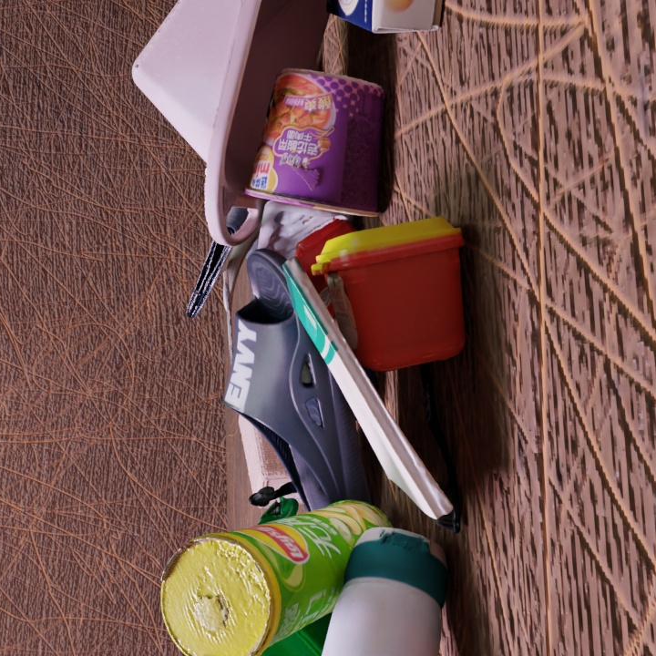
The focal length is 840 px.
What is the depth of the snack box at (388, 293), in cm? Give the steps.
Edge pixels: (388, 225), (388, 370)
Real size: about 8.5 cm
Size in pixels = 370 - 225 = 145 px
Depth = focal length * real size / size in pixels = 840 * 8.5 / 145 = 49.2 cm
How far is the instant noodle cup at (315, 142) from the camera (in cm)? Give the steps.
Edge pixels: (333, 74), (309, 207)
Real size: about 10.5 cm
Size in pixels = sqrt((333 - 309)^2 + (207 - 74)^2) = 135 px
Depth = focal length * real size / size in pixels = 840 * 10.5 / 135 = 65.3 cm
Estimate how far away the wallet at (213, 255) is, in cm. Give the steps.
Edge pixels: (240, 207), (187, 317)
Real size: about 12.0 cm
Size in pixels = sqrt((240 - 187)^2 + (317 - 207)^2) = 122 px
Depth = focal length * real size / size in pixels = 840 * 12.0 / 122 = 82.6 cm
